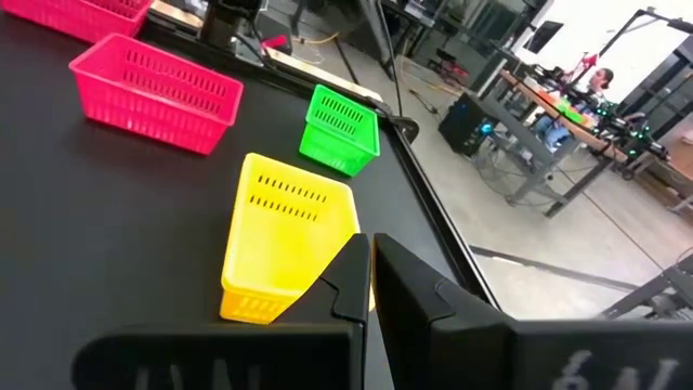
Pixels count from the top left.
Between the surface at <244, 310> and the surface at <452, 39>, the one more in the foreground is the surface at <244, 310>.
The surface at <487, 112> sits 11.1 feet from the camera.
Measured from the camera, the surface at <596, 17> is 10.9 feet away.
From the lens, the surface at <590, 203> is about 13.9 feet away.
